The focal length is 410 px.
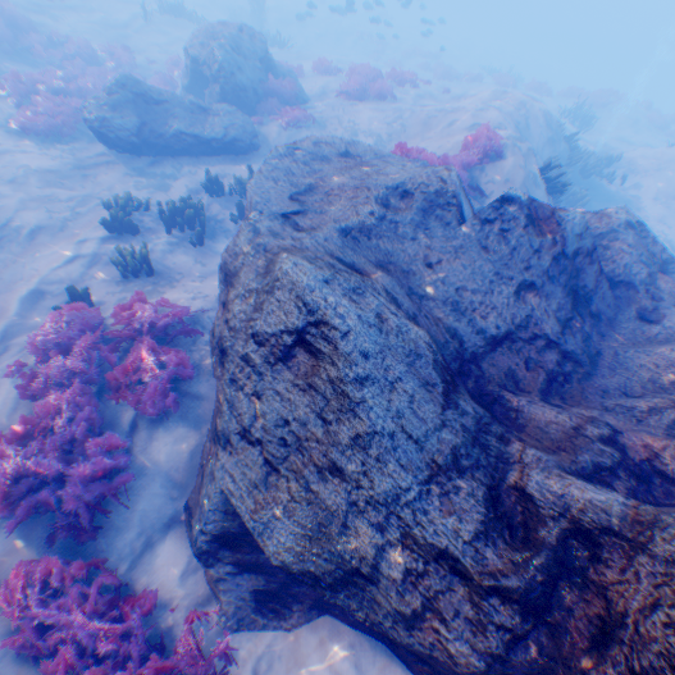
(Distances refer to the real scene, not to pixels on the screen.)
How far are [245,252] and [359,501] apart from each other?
13.5 ft

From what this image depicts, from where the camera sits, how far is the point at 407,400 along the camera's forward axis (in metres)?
4.33

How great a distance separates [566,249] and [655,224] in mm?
15173

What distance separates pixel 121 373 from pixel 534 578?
6.69 m

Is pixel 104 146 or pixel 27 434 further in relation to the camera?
pixel 104 146

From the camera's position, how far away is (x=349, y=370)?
447cm

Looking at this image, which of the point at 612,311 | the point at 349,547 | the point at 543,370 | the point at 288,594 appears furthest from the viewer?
the point at 612,311

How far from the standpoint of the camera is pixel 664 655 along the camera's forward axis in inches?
97.5

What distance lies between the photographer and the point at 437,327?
5.67m

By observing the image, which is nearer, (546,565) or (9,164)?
(546,565)

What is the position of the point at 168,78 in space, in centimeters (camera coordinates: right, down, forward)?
(-779, -1192, 2034)

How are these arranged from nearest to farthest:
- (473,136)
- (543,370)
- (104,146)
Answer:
1. (543,370)
2. (473,136)
3. (104,146)

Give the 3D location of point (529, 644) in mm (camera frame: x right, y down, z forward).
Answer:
(1731, 2766, 3421)

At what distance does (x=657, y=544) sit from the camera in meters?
3.08

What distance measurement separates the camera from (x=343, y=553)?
4.27 m

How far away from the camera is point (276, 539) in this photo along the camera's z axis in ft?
14.7

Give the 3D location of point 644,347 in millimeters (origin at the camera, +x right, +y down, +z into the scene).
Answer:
(4791, 170, 6173)

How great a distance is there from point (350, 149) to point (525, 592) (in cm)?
900

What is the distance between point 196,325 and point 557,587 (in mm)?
6919

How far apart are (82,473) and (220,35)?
1790 cm

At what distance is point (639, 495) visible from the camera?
4.09 meters

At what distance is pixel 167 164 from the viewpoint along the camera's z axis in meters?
13.5

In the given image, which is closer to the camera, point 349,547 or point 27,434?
point 349,547
